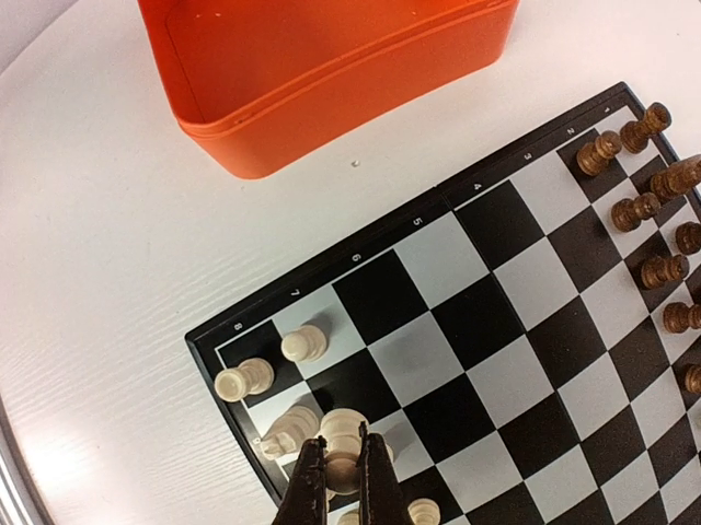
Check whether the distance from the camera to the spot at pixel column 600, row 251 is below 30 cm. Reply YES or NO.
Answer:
YES.
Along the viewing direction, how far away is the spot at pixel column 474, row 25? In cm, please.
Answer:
~14.6 cm.
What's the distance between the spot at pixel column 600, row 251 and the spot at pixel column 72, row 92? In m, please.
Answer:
~0.381 m.
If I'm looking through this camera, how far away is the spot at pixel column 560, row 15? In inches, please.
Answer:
~7.3 in.
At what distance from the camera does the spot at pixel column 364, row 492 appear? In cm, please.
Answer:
~6.9 cm.
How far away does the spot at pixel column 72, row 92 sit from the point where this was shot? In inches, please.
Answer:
~9.2 in.
